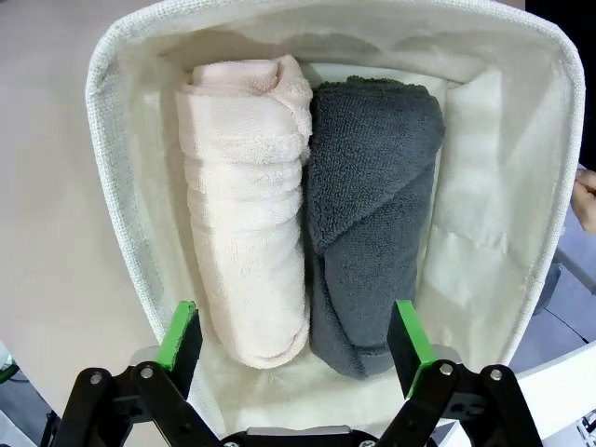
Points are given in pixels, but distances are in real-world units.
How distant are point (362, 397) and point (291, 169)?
19.1cm

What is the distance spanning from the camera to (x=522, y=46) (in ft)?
0.42

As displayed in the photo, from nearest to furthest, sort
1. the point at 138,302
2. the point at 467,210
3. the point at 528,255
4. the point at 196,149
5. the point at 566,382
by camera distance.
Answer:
the point at 196,149 → the point at 528,255 → the point at 467,210 → the point at 138,302 → the point at 566,382

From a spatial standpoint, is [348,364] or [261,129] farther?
[348,364]

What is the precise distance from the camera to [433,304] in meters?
0.30

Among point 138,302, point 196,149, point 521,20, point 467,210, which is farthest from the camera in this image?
point 138,302

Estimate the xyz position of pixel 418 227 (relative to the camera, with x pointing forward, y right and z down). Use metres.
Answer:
(0.193, 0.071, -0.002)

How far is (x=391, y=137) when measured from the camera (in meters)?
0.16

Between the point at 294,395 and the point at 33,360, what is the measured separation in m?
0.34

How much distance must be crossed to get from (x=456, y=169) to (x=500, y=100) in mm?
67

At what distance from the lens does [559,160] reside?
0.14 m

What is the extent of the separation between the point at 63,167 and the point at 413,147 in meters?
0.25

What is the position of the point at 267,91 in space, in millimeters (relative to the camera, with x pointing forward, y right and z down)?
(155, -15, -68)

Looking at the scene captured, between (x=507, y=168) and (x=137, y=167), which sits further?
(x=507, y=168)

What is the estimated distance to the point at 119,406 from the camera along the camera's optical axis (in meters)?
0.08

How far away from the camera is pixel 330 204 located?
6.94 inches

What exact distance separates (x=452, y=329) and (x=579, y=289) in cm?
207.0

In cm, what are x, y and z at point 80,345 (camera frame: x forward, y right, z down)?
(30.5, -24.2, 12.8)

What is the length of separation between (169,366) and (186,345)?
18 millimetres

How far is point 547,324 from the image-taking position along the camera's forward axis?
66.34 inches

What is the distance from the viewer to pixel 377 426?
0.23 metres

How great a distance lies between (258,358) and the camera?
229 mm

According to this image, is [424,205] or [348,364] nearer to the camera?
[424,205]
